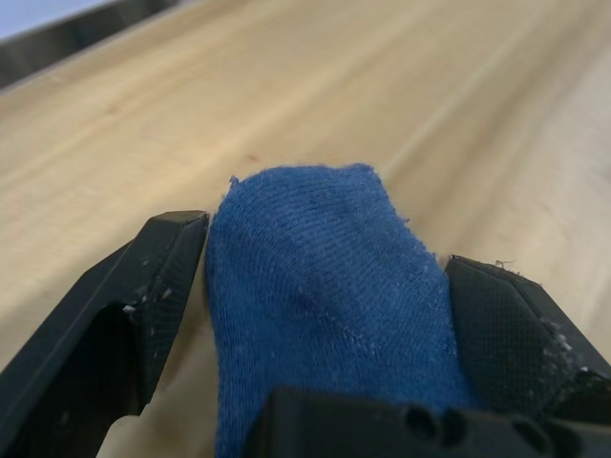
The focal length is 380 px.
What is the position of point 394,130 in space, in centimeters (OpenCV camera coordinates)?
(3.5, -3.9, 15.0)

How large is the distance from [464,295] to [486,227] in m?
0.043

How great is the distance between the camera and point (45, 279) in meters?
0.102

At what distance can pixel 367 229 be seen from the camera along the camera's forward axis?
0.104 meters

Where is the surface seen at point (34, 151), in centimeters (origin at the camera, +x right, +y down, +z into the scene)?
(-9.2, -2.6, 12.5)

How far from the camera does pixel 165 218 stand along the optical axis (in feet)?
0.274

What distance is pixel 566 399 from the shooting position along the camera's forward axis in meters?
0.063

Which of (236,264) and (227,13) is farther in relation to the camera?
(227,13)

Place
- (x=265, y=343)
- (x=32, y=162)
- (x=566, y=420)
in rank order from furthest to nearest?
(x=32, y=162)
(x=265, y=343)
(x=566, y=420)

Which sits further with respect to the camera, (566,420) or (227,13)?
(227,13)

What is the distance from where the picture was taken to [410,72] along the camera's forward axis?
172mm

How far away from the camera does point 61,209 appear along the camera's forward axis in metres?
0.114

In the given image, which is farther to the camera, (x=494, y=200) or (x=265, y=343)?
(x=494, y=200)

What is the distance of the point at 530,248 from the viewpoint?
0.125m

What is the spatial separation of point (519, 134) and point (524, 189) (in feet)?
0.103

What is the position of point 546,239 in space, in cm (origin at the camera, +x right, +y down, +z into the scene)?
(8.2, 0.4, 12.8)

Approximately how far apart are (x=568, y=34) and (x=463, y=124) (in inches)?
3.94

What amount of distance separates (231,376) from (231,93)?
0.111 m

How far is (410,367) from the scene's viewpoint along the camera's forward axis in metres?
0.091

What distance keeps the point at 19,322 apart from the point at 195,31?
0.136m

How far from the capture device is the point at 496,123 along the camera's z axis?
0.159m

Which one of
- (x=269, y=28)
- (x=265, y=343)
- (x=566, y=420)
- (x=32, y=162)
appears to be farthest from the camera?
(x=269, y=28)

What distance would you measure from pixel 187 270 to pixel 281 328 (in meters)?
0.026
